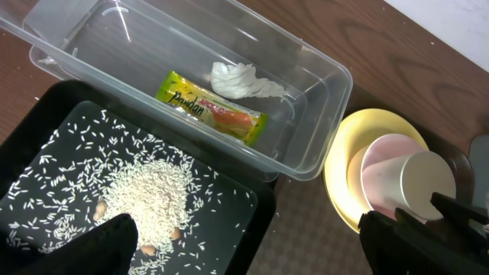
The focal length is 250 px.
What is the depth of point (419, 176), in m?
0.272
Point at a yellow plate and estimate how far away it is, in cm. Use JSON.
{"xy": [369, 123], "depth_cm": 36.6}
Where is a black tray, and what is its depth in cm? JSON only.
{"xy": [72, 98], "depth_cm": 27.9}
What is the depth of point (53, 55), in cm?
20.6
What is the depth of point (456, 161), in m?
0.397
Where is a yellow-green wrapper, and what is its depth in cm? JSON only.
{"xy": [238, 121], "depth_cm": 31.0}
